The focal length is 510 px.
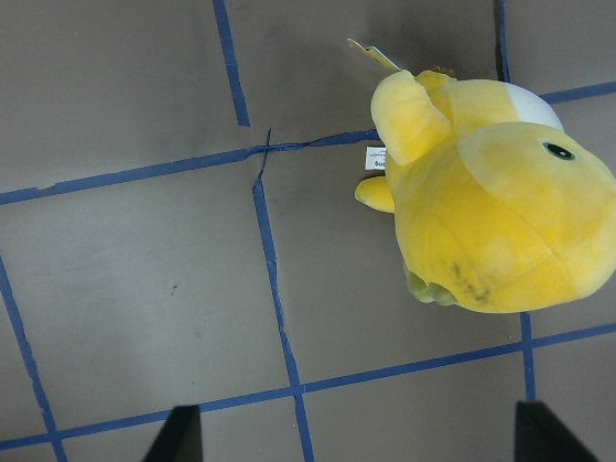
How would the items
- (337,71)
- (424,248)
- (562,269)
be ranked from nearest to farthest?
1. (562,269)
2. (424,248)
3. (337,71)

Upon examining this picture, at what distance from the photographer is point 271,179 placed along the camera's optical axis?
46.2 cm

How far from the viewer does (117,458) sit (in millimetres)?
512

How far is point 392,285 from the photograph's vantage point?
48.9 centimetres

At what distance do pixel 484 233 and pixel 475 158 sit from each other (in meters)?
0.041

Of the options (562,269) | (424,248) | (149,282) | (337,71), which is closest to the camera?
(562,269)

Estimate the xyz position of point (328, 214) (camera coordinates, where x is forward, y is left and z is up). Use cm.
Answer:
(47.1, -1.9, 1.5)

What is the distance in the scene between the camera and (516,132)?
0.904 feet

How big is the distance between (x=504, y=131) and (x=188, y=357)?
1.165 ft

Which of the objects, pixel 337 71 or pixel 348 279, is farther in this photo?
pixel 348 279

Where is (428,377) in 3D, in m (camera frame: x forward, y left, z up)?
(0.512, -0.120, -0.147)

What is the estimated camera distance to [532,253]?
0.254 metres

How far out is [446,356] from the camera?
0.508 m

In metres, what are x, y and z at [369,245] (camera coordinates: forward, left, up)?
(0.480, -0.058, -0.013)

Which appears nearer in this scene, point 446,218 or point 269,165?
point 446,218

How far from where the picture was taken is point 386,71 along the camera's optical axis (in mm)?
446

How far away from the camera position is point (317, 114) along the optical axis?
451 millimetres

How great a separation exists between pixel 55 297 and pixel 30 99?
17.7 cm

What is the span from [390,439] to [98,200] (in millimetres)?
369

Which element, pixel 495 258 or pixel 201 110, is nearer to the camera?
pixel 495 258

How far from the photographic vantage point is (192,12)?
42.8 cm

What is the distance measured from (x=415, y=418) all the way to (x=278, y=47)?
38.2 centimetres

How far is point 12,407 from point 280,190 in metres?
0.334
